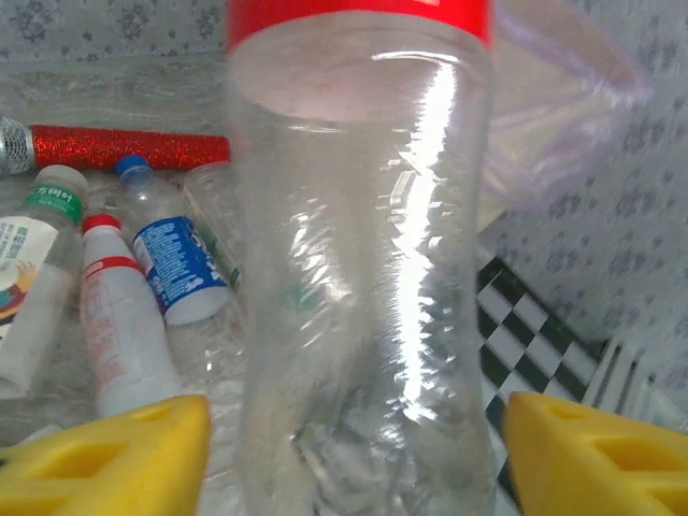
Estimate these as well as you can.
How is the blue-labelled bottle positioned relative to the gripper's fingertips? Answer with x, y, z in cm, where the camera axes are x right, y down, z forward.
(-13.1, -1.9, 24.1)

what's the x/y/z offset of the glittery red tube from the fingertips in cm? camera axes: x right, y down, z forward
(-25.7, -13.9, 30.0)

